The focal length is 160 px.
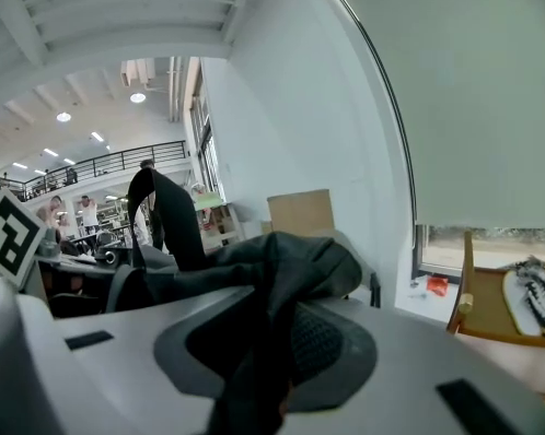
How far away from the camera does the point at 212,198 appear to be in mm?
1775

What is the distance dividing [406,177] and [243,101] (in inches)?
58.29

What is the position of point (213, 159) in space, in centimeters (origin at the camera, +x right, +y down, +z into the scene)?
(-144.9, -144.9, 382.6)

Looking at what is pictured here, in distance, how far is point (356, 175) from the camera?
28.48 inches

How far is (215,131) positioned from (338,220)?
2311 mm

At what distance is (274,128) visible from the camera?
1.12 meters

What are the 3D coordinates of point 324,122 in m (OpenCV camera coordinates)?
(0.275, -0.490, 0.772)

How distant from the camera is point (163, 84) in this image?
12.327 ft

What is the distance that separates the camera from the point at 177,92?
4115 mm

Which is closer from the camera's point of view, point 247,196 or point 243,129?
point 243,129

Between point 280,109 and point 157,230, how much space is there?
2.53 m

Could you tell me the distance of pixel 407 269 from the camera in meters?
0.75

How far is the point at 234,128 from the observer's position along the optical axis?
5.516ft

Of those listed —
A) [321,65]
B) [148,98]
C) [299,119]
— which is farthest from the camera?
[148,98]

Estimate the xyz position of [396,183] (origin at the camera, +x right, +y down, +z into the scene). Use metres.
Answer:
(0.512, -0.137, 0.588)

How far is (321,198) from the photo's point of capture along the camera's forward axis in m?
0.94

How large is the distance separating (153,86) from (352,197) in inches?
254.53

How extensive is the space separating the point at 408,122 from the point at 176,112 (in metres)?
7.03

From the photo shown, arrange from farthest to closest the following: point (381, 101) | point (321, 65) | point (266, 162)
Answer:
1. point (266, 162)
2. point (321, 65)
3. point (381, 101)

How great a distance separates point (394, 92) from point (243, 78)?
130.1 cm

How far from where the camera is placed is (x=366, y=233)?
2.480ft

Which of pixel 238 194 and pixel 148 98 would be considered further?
pixel 148 98

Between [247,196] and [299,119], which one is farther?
[247,196]
